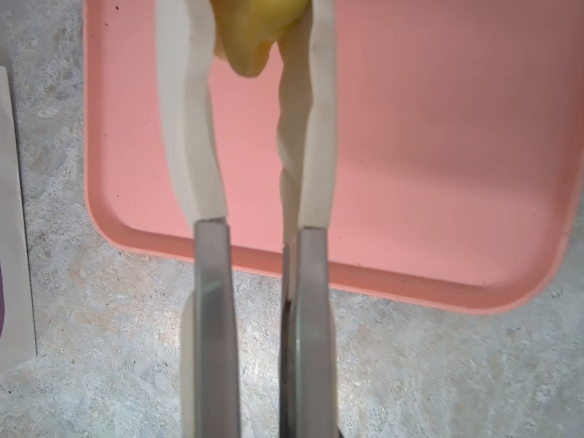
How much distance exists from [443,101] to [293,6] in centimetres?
12.0

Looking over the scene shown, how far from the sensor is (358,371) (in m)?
0.204

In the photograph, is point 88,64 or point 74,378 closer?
point 88,64

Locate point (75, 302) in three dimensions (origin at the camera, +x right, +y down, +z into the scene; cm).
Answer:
(-16.7, 6.0, 24.4)

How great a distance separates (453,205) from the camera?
18.4cm

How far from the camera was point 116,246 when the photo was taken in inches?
8.41

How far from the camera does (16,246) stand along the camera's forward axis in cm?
24.0

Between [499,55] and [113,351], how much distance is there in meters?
0.291

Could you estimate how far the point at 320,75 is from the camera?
0.083m

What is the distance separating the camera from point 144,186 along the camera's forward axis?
220 millimetres

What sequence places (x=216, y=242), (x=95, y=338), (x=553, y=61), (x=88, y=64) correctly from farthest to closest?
(x=95, y=338), (x=88, y=64), (x=553, y=61), (x=216, y=242)

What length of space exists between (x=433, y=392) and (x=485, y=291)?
0.062 metres

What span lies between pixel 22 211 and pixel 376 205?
0.849 feet

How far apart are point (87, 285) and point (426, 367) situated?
0.236m

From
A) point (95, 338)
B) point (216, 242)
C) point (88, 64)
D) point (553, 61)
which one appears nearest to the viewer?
point (216, 242)

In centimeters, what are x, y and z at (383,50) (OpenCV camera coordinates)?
(4.5, -7.9, 18.5)

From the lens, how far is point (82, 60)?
0.742 feet

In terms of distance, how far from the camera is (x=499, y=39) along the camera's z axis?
175mm

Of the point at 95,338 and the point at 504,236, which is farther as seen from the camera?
the point at 95,338

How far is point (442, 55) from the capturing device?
18.0cm

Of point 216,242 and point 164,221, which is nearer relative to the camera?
point 216,242

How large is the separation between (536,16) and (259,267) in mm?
172

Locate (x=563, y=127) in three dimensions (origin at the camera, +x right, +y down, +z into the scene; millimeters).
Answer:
(123, -38, 172)
